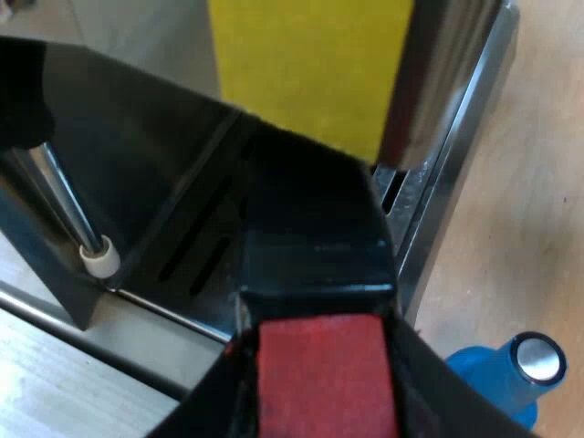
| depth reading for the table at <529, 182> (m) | 0.365 |
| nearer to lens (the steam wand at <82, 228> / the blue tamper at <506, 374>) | steam wand |
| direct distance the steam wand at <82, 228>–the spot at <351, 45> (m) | 0.161 |
